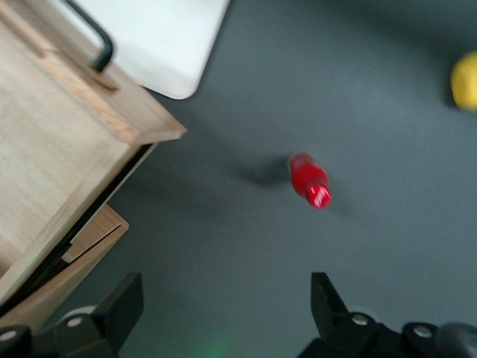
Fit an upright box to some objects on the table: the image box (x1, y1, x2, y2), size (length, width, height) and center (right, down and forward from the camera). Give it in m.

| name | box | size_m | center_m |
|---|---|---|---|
| red bottle | [289, 153, 331, 209] | [0.043, 0.043, 0.187] | [0.101, -0.010, 0.435] |

